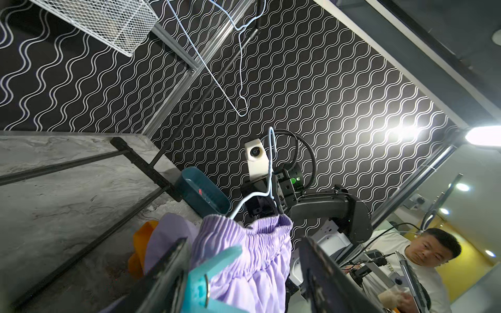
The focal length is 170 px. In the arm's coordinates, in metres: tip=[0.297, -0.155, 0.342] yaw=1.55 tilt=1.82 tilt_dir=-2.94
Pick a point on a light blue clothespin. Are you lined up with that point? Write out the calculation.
Light blue clothespin: at (197, 302)
Where the gripper would land, going straight down: (210, 288)
Gap right in the image ≈ -0.005 m
Gap up in the image ≈ -0.010 m
Image right, in the arm's axes = (cos(yaw), sin(yaw)) = (cos(1.55), sin(1.55)) = (0.021, 1.000)
Image up, in the arm's axes = (-sin(yaw), cos(yaw)) = (-1.000, 0.021)
Move = gap right × image right + gap up × image up = -0.005 × (0.021, 1.000) + (-0.010) × (-1.000, 0.021) = (0.010, -0.005) m
Target = tip + move = (0.297, -0.155) + (0.010, -0.005) = (0.307, -0.160) m
Distance to move = √(0.010² + (-0.005)²) = 0.011 m
Lined up (within 0.02 m)? 0.011 < 0.02, so yes
